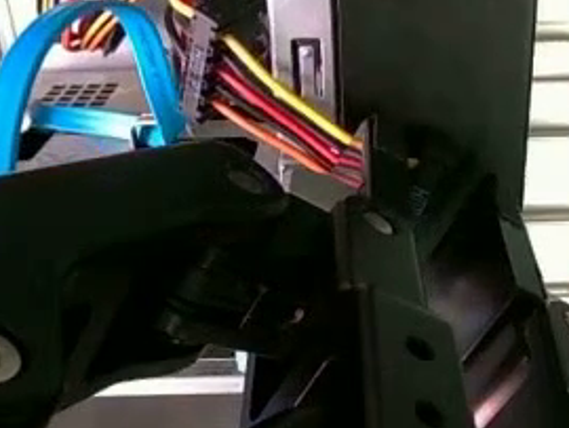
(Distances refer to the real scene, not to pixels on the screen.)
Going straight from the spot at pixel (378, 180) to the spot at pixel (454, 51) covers 3 cm.
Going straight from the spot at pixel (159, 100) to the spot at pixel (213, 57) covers 7 cm.
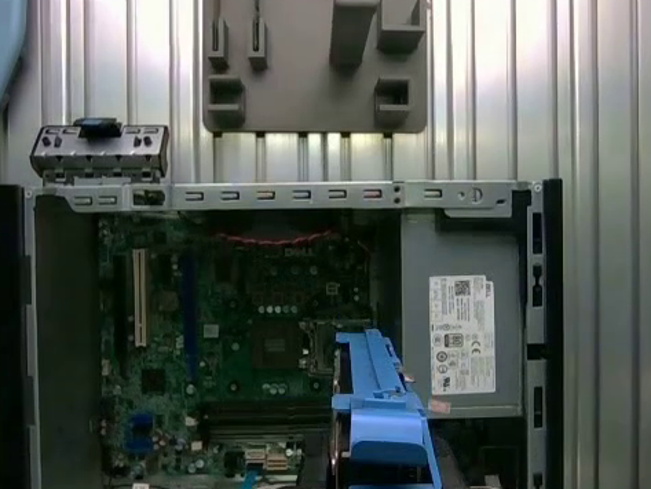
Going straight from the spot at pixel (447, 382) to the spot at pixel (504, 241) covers 10 cm.
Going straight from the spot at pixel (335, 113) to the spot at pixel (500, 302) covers 24 cm.
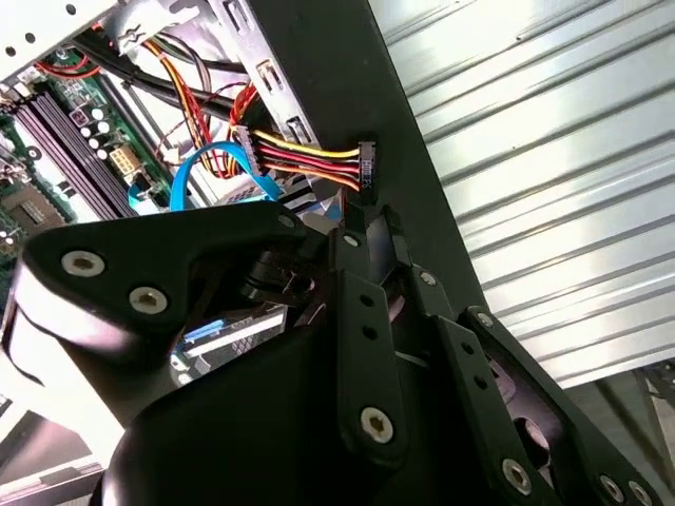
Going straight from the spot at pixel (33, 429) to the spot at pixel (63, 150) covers 24 cm.
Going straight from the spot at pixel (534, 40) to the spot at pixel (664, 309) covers 30 cm.
